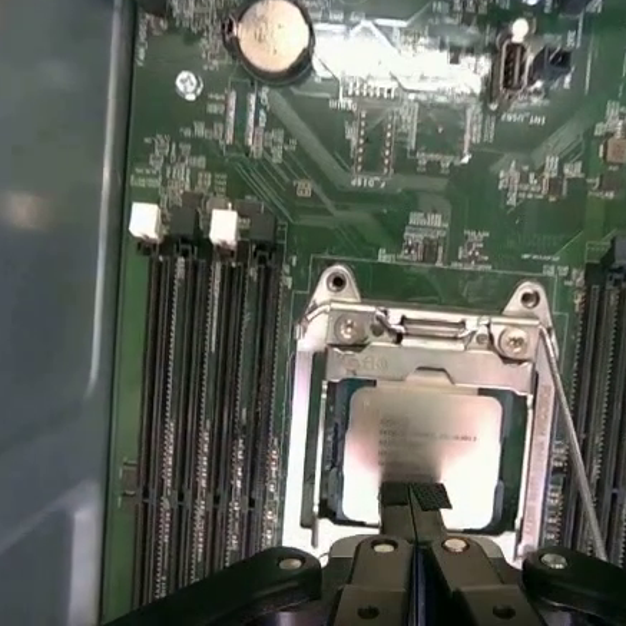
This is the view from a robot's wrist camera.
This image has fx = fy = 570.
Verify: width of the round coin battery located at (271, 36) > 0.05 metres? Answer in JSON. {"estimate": false}
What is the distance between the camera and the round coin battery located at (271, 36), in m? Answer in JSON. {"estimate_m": 0.156}
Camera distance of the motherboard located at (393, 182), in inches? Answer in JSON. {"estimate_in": 6.5}
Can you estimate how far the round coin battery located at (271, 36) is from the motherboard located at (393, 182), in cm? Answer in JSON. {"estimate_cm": 5.2}
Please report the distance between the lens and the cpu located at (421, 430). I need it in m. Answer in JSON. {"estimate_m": 0.161}
